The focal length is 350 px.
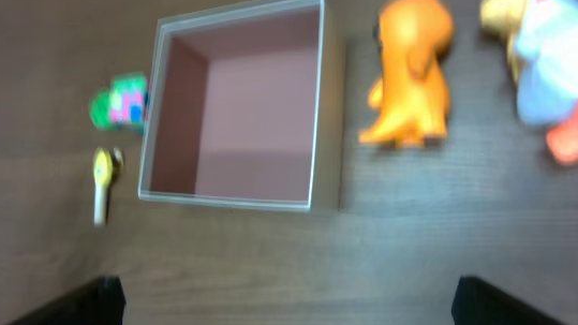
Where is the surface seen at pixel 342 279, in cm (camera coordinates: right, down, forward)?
(5.4, 11.9, 35.2)

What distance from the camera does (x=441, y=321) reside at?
31.2 cm

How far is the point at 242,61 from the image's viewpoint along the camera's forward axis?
44.6cm

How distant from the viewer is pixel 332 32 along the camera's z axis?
0.34 m

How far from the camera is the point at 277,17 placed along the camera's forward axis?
34.8cm

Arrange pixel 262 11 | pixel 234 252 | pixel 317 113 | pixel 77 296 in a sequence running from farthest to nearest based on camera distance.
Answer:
pixel 234 252
pixel 262 11
pixel 317 113
pixel 77 296

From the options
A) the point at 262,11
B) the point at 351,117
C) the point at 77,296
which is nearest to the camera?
the point at 77,296

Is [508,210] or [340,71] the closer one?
[508,210]

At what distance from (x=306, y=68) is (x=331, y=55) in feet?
0.25

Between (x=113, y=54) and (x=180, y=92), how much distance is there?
9.04 inches

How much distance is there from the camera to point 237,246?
0.41 meters

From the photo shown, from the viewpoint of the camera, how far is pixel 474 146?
32.7cm

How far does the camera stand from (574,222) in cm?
28.8

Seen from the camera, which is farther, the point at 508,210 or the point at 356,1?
the point at 356,1

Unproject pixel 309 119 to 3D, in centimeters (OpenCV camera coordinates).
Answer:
(2.3, -4.8, 39.6)

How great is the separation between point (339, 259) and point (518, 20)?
0.26 m

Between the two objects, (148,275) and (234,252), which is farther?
(148,275)

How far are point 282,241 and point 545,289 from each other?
241 mm

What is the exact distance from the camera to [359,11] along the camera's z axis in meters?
0.40

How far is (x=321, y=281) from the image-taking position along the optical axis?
0.36 m

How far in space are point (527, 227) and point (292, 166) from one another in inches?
8.99

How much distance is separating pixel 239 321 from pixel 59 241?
334 mm

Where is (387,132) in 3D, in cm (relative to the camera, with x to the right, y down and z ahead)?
(8.7, -2.7, 31.0)
